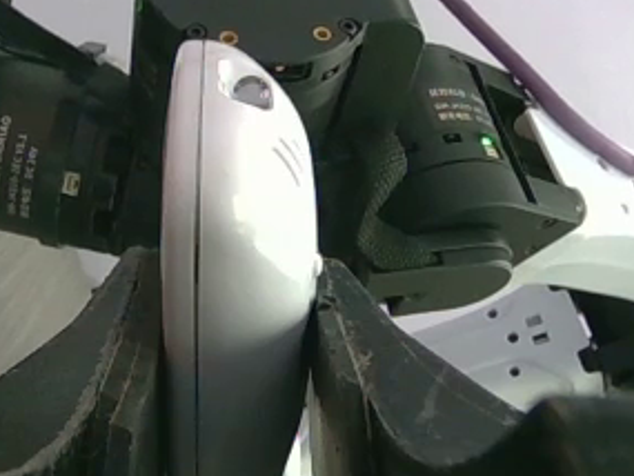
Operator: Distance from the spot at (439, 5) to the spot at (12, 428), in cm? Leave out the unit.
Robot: 74.9
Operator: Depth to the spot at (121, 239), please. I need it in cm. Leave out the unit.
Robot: 25.3
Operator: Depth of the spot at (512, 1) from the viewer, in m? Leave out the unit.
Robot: 0.788
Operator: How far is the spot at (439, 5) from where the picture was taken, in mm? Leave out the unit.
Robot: 778
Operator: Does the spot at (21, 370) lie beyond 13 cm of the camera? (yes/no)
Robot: No
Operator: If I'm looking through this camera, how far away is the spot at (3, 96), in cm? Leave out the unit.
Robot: 24.1
